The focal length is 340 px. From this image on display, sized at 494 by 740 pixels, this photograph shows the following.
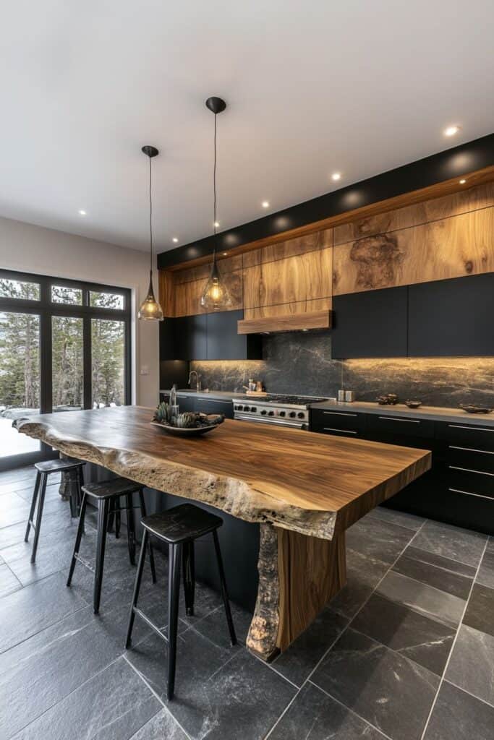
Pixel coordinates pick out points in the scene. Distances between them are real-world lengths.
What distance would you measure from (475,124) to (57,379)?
519cm

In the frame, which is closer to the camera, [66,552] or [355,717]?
[355,717]

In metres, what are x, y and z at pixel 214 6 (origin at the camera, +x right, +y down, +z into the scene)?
(-0.16, -1.78, 1.66)

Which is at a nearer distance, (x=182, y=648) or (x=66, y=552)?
(x=182, y=648)

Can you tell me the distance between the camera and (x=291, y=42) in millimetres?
1857

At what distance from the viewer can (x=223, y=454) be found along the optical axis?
1.71 m

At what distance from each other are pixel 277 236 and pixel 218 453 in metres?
3.11

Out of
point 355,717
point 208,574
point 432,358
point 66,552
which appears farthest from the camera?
point 432,358

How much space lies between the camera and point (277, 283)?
4.24 metres

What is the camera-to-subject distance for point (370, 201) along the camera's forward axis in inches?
128

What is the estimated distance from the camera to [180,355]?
18.7ft

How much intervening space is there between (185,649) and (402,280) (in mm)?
3267

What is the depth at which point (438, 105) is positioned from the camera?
2.30m

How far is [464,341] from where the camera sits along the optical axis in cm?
291

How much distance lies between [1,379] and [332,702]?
4677 mm

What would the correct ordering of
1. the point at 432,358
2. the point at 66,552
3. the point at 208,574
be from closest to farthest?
the point at 208,574
the point at 66,552
the point at 432,358

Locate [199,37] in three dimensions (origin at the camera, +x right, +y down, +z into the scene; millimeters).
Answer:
(-253, -1789, 1830)

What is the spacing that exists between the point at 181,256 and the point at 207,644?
15.5 feet

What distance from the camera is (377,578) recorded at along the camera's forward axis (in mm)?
2154

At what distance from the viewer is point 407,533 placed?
2.74 m

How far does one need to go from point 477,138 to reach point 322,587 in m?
3.35

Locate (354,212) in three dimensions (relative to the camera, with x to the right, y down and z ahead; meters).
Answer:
(1.07, -1.57, 3.40)

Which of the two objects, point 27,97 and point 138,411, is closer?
point 27,97
